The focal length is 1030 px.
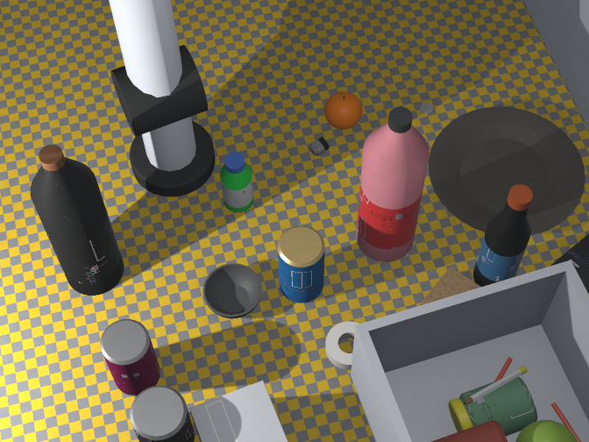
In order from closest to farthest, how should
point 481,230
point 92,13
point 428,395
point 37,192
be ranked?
1. point 37,192
2. point 428,395
3. point 481,230
4. point 92,13

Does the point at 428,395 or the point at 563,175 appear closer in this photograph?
the point at 428,395

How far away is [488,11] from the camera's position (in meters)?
1.801

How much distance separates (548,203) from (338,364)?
1.383 feet

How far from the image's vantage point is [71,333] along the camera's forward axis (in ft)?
4.926

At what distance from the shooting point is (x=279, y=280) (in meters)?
1.517

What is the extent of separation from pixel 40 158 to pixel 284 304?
1.425ft

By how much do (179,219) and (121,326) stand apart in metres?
0.271

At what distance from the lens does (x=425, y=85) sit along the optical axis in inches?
67.79

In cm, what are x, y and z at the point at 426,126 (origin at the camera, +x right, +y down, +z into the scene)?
(21.4, -15.3, 168.0)

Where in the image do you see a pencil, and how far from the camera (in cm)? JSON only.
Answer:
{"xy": [496, 385], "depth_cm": 134.7}

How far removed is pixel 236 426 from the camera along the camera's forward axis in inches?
53.38

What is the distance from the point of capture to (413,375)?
1.460 metres

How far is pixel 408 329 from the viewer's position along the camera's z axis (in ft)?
4.433

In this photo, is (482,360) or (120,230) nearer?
(482,360)

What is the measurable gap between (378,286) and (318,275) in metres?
0.116

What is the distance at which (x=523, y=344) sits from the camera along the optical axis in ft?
4.865

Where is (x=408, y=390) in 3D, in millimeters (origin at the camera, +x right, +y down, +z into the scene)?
(160, 238, 1449)

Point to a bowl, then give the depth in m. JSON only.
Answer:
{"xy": [232, 290], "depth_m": 1.529}

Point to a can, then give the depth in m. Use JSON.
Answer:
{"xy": [161, 416], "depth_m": 1.322}
